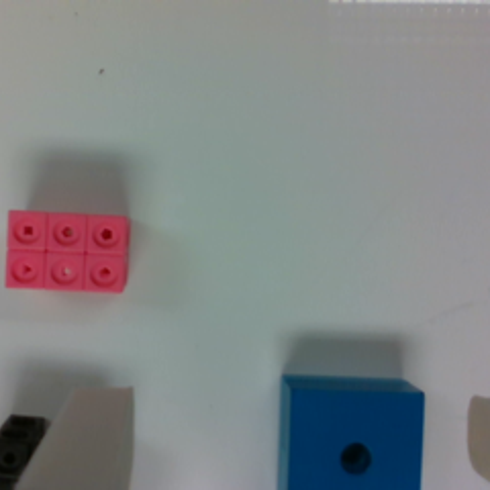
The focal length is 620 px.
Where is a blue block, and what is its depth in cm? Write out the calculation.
Position in the image: (352, 431)
Endpoints: (282, 432), (421, 437)
Span in pixels = sqrt((421 - 282)**2 + (437 - 432)**2) = 139 px
Actual span ~ 6.8 cm
Distance = focal length * actual span / span in pixels = 620 * 6.8 / 139 = 30.3 cm
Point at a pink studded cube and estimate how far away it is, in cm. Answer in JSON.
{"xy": [64, 268], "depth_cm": 31.4}
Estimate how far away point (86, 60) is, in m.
0.342
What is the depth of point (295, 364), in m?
0.345
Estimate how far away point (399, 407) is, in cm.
31.3
